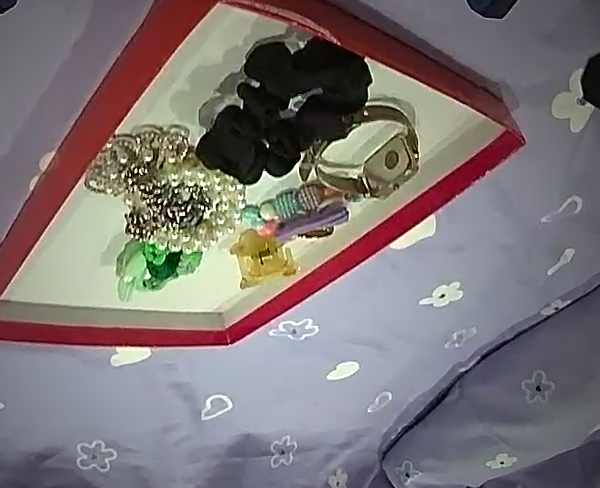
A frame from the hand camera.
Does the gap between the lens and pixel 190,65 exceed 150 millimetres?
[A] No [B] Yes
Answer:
[B]
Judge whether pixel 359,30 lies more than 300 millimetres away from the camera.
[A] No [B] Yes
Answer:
[A]
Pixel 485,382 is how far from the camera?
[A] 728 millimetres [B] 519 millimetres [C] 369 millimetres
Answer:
[A]
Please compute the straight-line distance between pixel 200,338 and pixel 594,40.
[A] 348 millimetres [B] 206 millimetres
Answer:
[A]
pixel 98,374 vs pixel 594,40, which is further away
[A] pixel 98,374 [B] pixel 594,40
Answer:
[A]
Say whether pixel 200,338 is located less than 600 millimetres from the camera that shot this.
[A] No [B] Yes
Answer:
[B]
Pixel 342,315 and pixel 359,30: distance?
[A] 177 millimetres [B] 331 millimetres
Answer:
[B]
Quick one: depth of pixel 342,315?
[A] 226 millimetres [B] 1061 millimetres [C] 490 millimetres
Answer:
[C]
